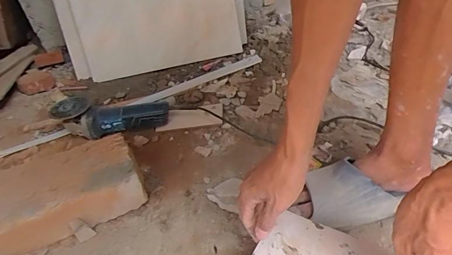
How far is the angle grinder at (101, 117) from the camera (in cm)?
88.2
